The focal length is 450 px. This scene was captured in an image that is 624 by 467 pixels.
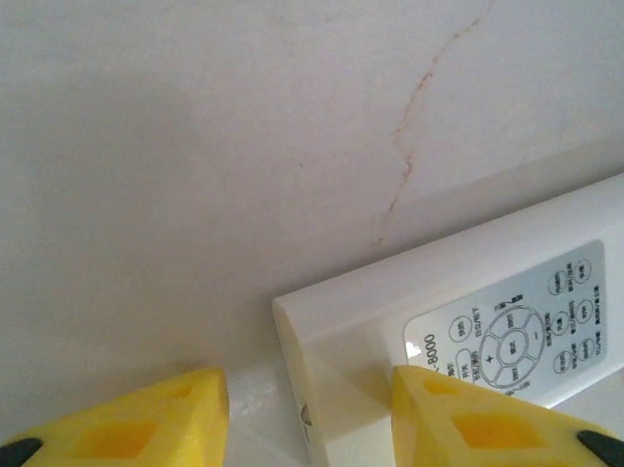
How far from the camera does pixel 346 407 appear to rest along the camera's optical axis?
0.092 m

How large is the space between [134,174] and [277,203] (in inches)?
1.14

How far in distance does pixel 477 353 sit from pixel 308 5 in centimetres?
8.3

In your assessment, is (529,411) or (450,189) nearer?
(529,411)

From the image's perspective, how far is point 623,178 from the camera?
121 millimetres

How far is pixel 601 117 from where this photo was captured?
0.129 meters

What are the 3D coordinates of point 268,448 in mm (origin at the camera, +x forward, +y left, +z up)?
(105, 10, -50)

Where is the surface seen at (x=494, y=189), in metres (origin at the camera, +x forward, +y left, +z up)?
(0.118, -0.048, 0.012)

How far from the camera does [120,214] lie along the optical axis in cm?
8.2

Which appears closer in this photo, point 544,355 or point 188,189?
point 188,189

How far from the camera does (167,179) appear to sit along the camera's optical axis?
84mm

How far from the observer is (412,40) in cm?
10.0

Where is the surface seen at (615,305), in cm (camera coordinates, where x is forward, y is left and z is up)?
(11.9, -8.0, -1.9)

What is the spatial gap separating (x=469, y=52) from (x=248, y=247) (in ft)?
0.229

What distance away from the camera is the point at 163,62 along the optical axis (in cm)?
8.0

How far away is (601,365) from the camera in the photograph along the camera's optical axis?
122 millimetres

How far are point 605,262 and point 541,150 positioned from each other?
3.3cm

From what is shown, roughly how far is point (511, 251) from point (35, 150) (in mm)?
98

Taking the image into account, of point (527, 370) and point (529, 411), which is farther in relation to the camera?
point (527, 370)

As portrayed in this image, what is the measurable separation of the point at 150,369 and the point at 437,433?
57 mm

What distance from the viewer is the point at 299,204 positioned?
96 millimetres
